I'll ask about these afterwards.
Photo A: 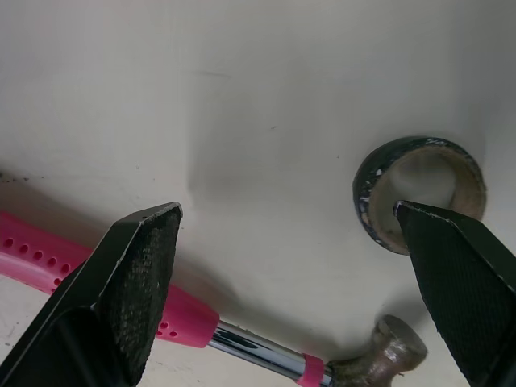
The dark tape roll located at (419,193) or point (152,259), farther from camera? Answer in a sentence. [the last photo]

I'd go with the dark tape roll located at (419,193).

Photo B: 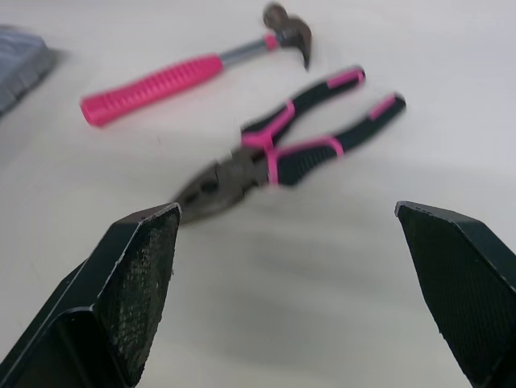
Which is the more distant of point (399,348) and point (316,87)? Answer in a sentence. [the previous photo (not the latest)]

Point (399,348) is further away.

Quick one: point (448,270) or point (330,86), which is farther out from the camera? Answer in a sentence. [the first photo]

Point (330,86) is farther.

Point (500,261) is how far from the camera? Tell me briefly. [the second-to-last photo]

6.2 centimetres, roughly.

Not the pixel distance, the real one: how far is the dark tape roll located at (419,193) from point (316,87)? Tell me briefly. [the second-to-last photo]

Around 5.0 centimetres, point to point.

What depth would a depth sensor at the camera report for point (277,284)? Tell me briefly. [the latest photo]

Close to 13.0 centimetres.

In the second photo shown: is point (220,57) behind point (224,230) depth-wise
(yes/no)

Yes.

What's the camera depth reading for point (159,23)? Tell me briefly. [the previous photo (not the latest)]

Estimated at 8.8 centimetres.

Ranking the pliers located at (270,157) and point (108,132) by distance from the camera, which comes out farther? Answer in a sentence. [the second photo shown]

The farther one is point (108,132).

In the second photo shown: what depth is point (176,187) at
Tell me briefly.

Looks like 16.9 centimetres.

